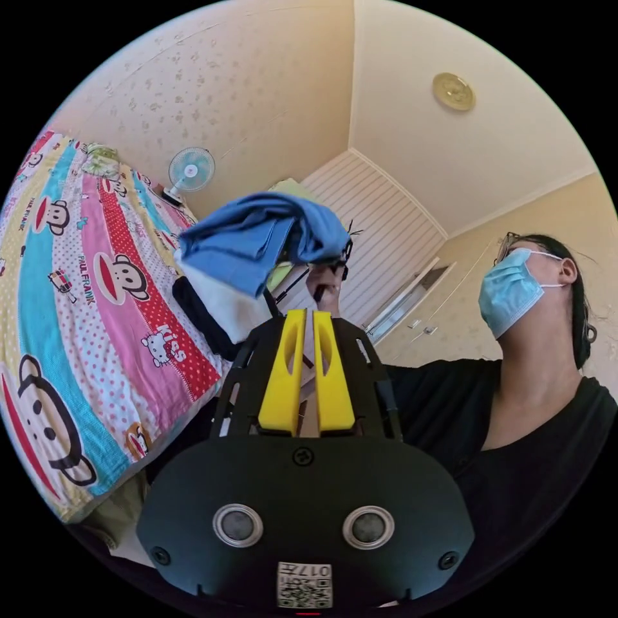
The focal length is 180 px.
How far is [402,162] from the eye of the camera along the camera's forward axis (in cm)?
180.0

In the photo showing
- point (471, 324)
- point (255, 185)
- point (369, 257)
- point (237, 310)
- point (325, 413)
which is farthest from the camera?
point (369, 257)

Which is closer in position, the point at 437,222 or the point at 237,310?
the point at 237,310

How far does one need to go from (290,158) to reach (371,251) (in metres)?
1.673

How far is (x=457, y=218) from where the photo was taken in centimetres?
187.0

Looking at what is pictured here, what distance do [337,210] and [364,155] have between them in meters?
1.202

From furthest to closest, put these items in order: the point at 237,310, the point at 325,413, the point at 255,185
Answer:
the point at 255,185 > the point at 237,310 > the point at 325,413

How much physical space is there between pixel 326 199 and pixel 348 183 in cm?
48.1

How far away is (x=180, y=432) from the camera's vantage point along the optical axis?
306 mm

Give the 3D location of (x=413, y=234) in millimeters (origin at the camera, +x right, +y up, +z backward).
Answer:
(1546, 1235, -2346)

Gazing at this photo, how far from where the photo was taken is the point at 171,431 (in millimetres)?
269

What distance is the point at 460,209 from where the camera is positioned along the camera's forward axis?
5.552 ft

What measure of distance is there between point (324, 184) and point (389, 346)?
2442 millimetres

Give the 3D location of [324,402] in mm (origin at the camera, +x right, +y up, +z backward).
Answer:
(5, -35, -69)

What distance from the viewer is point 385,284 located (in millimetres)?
2434

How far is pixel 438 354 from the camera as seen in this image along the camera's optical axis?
2.836 ft

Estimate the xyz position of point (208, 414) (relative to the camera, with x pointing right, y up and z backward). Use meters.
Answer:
(-0.260, -0.249, -0.379)

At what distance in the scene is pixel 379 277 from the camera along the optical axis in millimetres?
2431

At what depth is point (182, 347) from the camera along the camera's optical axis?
0.397 meters

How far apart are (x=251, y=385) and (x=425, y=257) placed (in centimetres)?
301.3

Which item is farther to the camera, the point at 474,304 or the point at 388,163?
the point at 388,163

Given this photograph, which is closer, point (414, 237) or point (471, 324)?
point (471, 324)

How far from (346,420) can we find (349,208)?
2.839m
